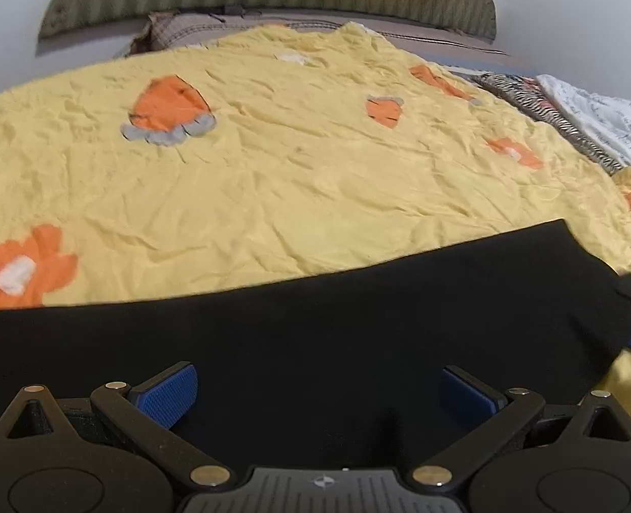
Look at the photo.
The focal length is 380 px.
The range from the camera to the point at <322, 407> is sixteen centimetres.
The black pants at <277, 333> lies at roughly nineteen centimetres from the camera.
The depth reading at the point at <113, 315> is eighteen centimetres.
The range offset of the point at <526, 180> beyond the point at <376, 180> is five centimetres.
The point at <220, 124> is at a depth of thirty-seven centimetres.
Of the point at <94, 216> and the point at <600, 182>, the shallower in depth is the point at <94, 216>.
